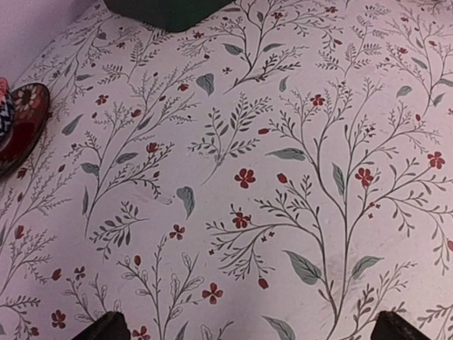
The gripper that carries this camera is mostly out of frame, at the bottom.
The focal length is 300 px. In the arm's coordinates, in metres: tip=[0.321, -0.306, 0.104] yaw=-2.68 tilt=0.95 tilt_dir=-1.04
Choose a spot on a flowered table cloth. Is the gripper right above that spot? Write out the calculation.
Flowered table cloth: at (255, 180)
Where the gripper would land: (264, 332)
Error right in the picture ≈ -0.006 m
Error up in the picture ≈ 0.114 m
Picture right, in the arm's axes = (cos(yaw), sin(yaw)) = (cos(-2.68), sin(-2.68)) = (-0.895, -0.445)
Picture up, in the arm's axes = (-sin(yaw), cos(yaw)) = (0.445, -0.895)
Move = error right * picture right + error up * picture up = -0.006 * (-0.895, -0.445) + 0.114 * (0.445, -0.895) = (0.056, -0.099) m
Target = tip + move = (0.321, -0.306) + (0.056, -0.099) = (0.377, -0.405) m
Length of the move = sqrt(0.056^2 + (-0.099)^2) = 0.114 m
Lined up (within 0.02 m)? 0.114 >= 0.02, so no
